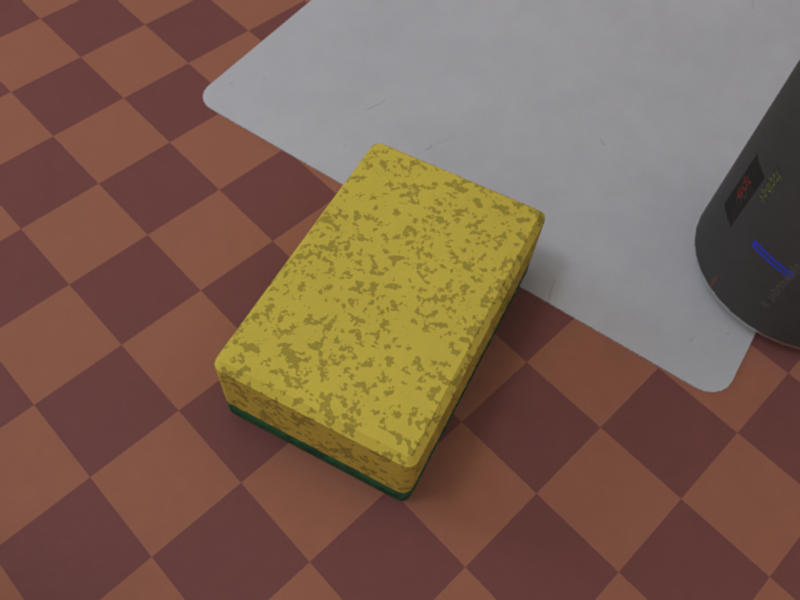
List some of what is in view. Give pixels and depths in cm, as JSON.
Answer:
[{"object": "sponge", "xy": [381, 318], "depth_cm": 20.2}]

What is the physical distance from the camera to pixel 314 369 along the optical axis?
0.193 m

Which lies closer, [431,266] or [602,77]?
[431,266]

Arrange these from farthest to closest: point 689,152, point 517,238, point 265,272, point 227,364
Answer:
point 689,152
point 265,272
point 517,238
point 227,364

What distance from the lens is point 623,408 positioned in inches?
8.88

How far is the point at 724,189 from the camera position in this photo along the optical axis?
0.768 ft

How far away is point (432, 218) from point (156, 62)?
0.460 feet

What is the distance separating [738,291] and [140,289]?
18.3 centimetres

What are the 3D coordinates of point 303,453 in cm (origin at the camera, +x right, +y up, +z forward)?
(-2.7, -4.3, 21.3)

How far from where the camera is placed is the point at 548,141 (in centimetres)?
27.9

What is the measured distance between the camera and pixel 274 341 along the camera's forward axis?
0.196 metres

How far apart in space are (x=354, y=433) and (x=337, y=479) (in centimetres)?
3.0

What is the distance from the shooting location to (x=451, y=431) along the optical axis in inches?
8.61

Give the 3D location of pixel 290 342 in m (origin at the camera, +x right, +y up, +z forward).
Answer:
(-0.028, -0.011, 0.196)

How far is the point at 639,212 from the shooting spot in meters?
0.264

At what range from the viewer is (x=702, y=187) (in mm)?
272

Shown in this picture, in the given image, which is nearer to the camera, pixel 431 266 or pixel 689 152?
pixel 431 266

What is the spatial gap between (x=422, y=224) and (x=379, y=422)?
0.062m
